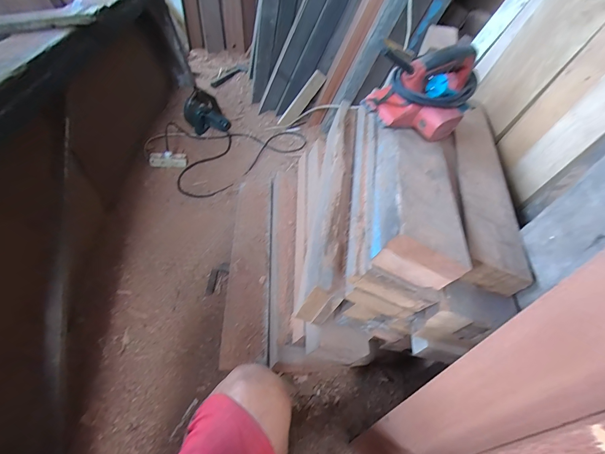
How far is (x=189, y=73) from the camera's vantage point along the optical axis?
1.99m

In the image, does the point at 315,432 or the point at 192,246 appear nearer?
the point at 315,432

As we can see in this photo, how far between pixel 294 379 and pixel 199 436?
436 mm

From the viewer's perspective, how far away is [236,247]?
957 millimetres

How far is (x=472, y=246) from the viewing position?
0.45 m

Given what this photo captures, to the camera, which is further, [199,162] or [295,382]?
[199,162]

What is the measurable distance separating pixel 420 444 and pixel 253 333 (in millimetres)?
437

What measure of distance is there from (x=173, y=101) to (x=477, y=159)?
5.749 feet

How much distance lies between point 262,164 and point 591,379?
1.28 metres

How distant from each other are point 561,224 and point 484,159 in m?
0.25

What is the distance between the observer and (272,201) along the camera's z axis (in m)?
1.06

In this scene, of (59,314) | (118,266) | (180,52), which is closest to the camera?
(59,314)

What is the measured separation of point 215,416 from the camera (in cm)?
39.5

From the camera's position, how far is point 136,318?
91.0 centimetres

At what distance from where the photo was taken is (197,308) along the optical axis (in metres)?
0.96

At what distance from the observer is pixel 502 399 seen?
0.35 meters

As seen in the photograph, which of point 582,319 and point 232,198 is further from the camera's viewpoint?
point 232,198

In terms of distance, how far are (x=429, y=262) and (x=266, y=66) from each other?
5.450 feet

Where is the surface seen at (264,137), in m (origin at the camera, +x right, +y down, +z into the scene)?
(-0.203, -0.480, 1.583)

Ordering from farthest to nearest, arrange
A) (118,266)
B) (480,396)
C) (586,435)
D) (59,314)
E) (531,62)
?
(118,266) > (531,62) > (59,314) > (480,396) > (586,435)

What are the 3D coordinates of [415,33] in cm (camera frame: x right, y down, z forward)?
(47.3, -80.9, 123.6)

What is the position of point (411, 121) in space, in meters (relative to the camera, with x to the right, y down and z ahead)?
(0.207, -0.201, 0.564)

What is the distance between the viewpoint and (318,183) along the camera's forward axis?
2.822 feet
